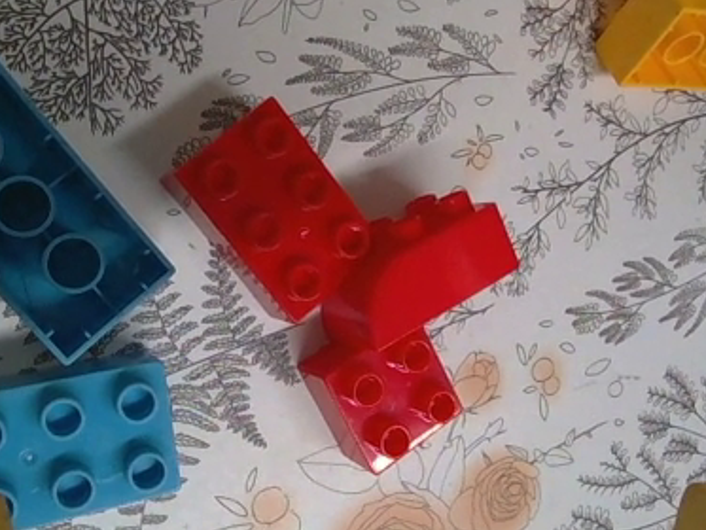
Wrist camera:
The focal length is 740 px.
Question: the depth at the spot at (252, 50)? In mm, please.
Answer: Around 196 millimeters.

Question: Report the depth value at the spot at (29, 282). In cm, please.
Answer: Around 15.7 centimeters.

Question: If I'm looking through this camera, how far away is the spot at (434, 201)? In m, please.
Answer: Around 0.208 meters.

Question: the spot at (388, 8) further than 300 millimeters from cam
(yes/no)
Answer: No.

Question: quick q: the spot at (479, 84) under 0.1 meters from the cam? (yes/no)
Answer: No.

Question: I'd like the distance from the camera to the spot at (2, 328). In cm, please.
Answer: Around 17.3 centimeters.

